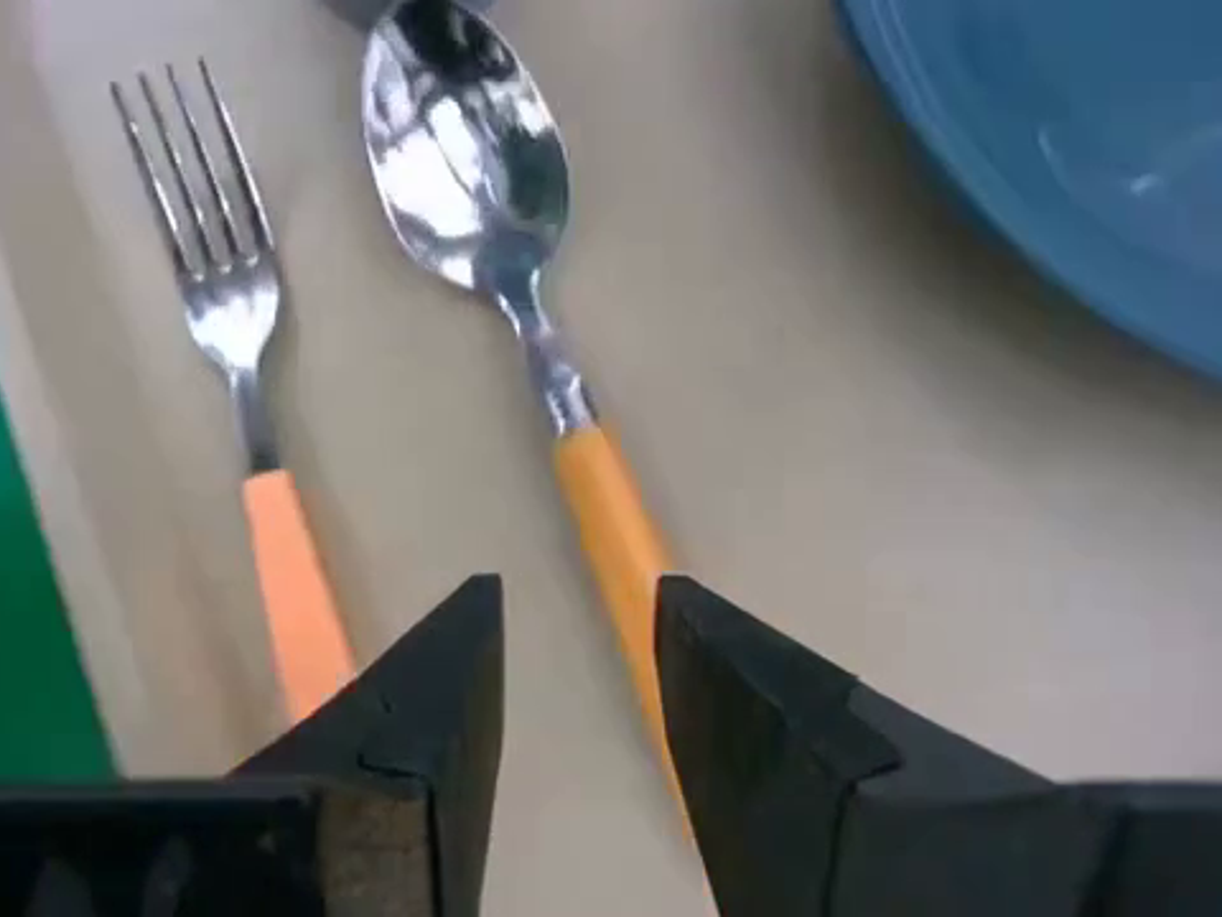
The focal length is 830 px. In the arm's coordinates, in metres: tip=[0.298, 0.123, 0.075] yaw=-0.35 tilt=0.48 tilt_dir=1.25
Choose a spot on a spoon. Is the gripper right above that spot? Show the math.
Spoon: pixel (467, 154)
Going straight down, the gripper lands at: (557, 597)
Offset right in the image ≈ -0.020 m
Offset up in the image ≈ 0.104 m
Image right, in the arm's axes = (cos(yaw), sin(yaw)) = (cos(-0.35), sin(-0.35)) = (0.939, -0.343)
Image up, in the arm's axes = (-sin(yaw), cos(yaw)) = (0.343, 0.939)
Move = offset right * image right + offset up * image up = -0.020 * (0.939, -0.343) + 0.104 * (0.343, 0.939) = (0.017, 0.105) m
Goal = tip + move = (0.298, 0.123) + (0.017, 0.105) = (0.315, 0.228) m
Distance to move = sqrt(0.017^2 + 0.105^2) = 0.106 m
Lined up (within 0.02 m)? 0.106 >= 0.02, so no
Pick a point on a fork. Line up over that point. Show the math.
Fork: pixel (227, 281)
Going straight down, the gripper lands at: (557, 597)
Offset right in the image ≈ -0.077 m
Offset up in the image ≈ 0.073 m
Image right, in the arm's axes = (cos(yaw), sin(yaw)) = (cos(-0.35), sin(-0.35)) = (0.939, -0.343)
Image up, in the arm's axes = (-sin(yaw), cos(yaw)) = (0.343, 0.939)
Move = offset right * image right + offset up * image up = -0.077 * (0.939, -0.343) + 0.073 * (0.343, 0.939) = (-0.047, 0.095) m
Goal = tip + move = (0.298, 0.123) + (-0.047, 0.095) = (0.251, 0.218) m
Distance to move = sqrt((-0.047)^2 + 0.095^2) = 0.106 m
Already lined up (within 0.02 m)? 0.106 >= 0.02, so no
